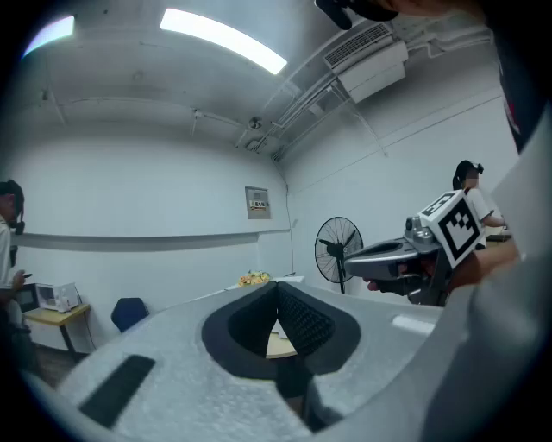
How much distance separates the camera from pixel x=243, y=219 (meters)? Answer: 1.89 m.
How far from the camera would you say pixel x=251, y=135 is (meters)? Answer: 2.05 m.
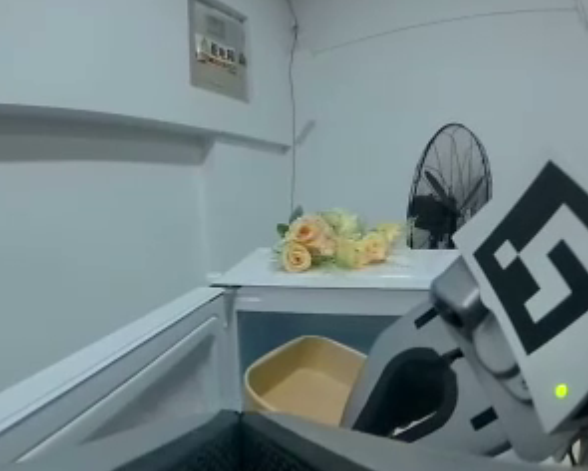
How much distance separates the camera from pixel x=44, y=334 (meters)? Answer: 0.87 m.
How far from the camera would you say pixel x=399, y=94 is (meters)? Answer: 1.72 m.
